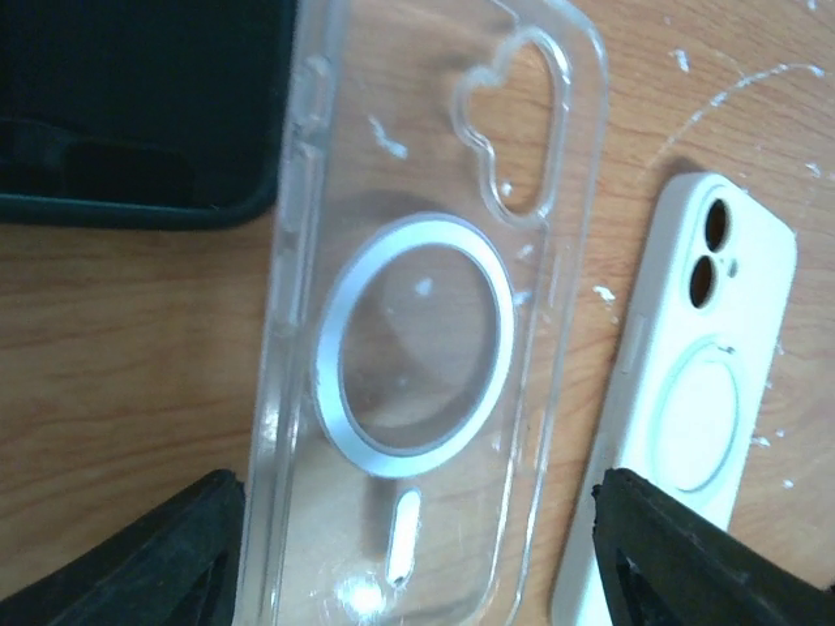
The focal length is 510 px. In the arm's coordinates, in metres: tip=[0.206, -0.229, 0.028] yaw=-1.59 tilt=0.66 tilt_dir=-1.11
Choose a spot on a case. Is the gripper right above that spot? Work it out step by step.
Case: pixel (422, 299)
Where the gripper would land: (370, 464)
Gap right in the picture ≈ 0.013 m
Gap up in the picture ≈ 0.035 m
Picture right, in the arm's axes = (cos(yaw), sin(yaw)) = (cos(-1.59), sin(-1.59)) = (-0.019, -1.000)
Picture up, in the arm's axes = (-sin(yaw), cos(yaw)) = (1.000, -0.019)
Move = gap right * picture right + gap up * picture up = 0.013 * (-0.019, -1.000) + 0.035 * (1.000, -0.019) = (0.035, -0.014) m
Goal = tip + move = (0.206, -0.229) + (0.035, -0.014) = (0.241, -0.243) m
Length of the move = sqrt(0.035^2 + (-0.014)^2) = 0.038 m
Lined up (within 0.02 m)? 0.038 >= 0.02, so no
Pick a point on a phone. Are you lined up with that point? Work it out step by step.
Phone: pixel (699, 338)
Where the gripper would land: (370, 464)
Gap right in the picture ≈ 0.108 m
Gap up in the picture ≈ 0.018 m
Picture right, in the arm's axes = (cos(yaw), sin(yaw)) = (cos(-1.59), sin(-1.59)) = (-0.019, -1.000)
Picture up, in the arm's axes = (-sin(yaw), cos(yaw)) = (1.000, -0.019)
Move = gap right * picture right + gap up * picture up = 0.108 * (-0.019, -1.000) + 0.018 * (1.000, -0.019) = (0.016, -0.108) m
Goal = tip + move = (0.206, -0.229) + (0.016, -0.108) = (0.222, -0.337) m
Length of the move = sqrt(0.016^2 + (-0.108)^2) = 0.109 m
Lined up (within 0.02 m)? 0.109 >= 0.02, so no
